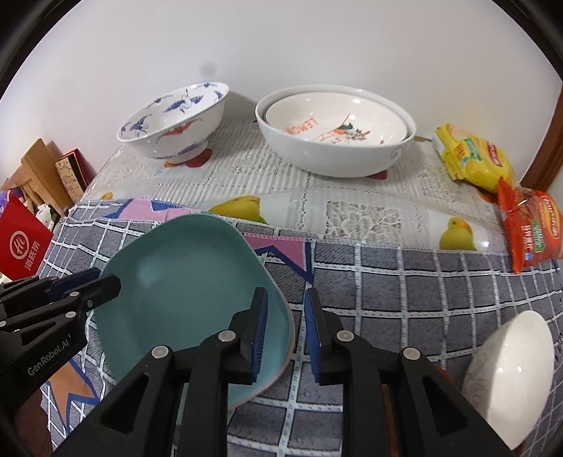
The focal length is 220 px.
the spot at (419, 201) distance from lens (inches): 8.7
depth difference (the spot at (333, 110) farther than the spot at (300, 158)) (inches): 3.4
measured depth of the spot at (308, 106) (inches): 11.6
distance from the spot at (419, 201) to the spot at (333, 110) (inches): 7.4
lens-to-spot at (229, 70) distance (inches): 11.6
